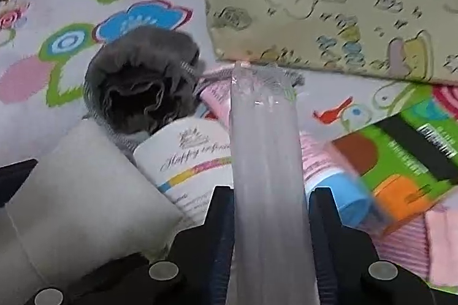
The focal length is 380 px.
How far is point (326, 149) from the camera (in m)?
0.176
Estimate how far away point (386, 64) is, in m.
0.237
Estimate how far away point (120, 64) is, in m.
0.191
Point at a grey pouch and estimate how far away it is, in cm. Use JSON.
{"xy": [139, 84], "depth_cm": 19.1}
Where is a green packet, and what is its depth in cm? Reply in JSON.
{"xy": [412, 155], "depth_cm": 17.2}
